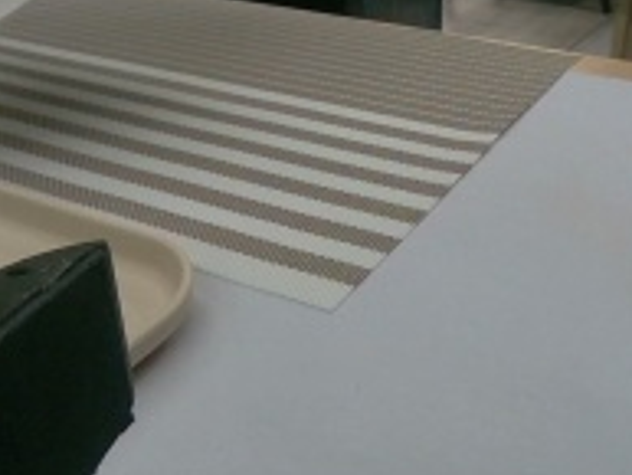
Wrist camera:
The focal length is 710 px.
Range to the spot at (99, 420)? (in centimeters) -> 8.4 centimeters.
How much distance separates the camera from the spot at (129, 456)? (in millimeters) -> 185 millimeters.
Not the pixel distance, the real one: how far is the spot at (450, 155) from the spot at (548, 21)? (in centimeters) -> 308.9 centimeters.
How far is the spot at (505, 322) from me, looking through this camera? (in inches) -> 8.5 inches.
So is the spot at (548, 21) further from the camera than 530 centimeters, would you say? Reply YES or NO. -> NO.
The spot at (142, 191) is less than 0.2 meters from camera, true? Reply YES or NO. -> NO.
